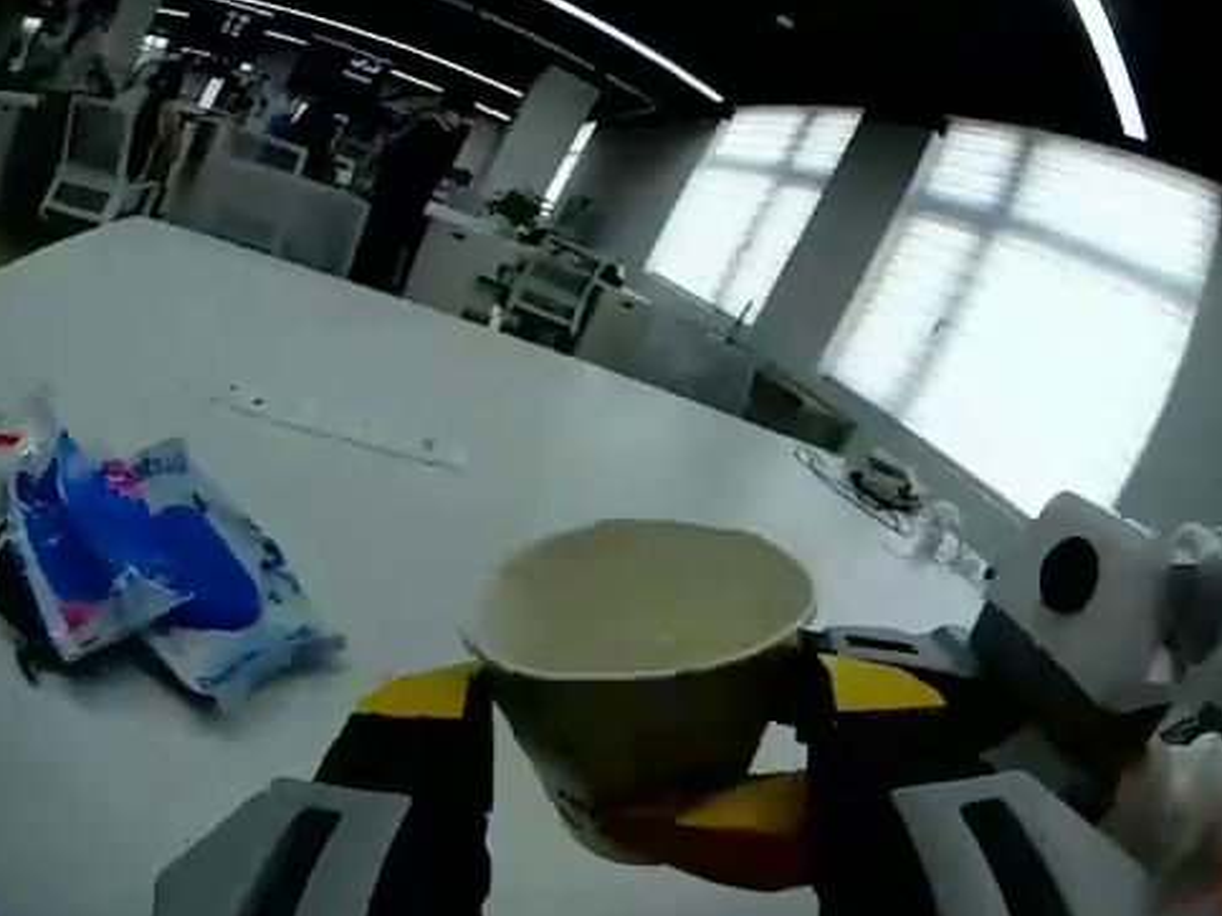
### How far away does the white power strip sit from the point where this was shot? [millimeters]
485 mm

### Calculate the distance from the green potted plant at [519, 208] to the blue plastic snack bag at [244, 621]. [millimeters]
3687 mm

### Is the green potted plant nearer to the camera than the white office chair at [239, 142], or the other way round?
The white office chair

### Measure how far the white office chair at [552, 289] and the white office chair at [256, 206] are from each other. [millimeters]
2530 mm

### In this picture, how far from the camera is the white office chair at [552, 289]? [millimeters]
3312 mm

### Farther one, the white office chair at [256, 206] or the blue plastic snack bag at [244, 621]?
The white office chair

